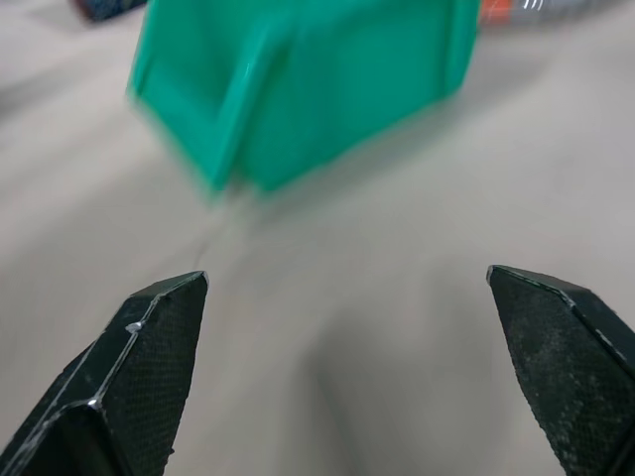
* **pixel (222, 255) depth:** 6.8 inches
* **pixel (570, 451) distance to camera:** 2.7 inches
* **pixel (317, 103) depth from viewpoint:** 6.4 inches
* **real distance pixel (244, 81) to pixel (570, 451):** 5.4 inches
